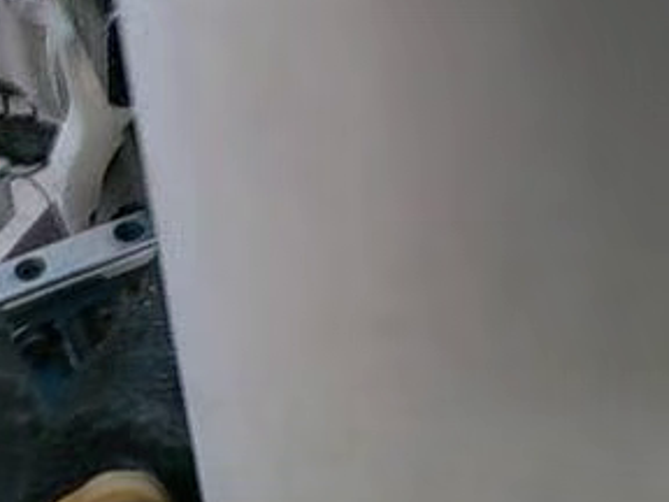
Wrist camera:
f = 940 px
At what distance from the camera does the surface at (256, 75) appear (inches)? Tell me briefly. Around 1.9 inches.
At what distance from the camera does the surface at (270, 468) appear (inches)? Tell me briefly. Around 2.4 inches.
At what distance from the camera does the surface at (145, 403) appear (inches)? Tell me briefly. Around 3.0 inches.
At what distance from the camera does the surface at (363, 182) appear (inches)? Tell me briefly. Around 1.8 inches.
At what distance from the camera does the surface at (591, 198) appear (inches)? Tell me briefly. Around 1.8 inches.
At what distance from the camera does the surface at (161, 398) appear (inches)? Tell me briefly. Around 3.0 inches.
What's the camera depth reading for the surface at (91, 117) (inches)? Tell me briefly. 8.2 inches from the camera.
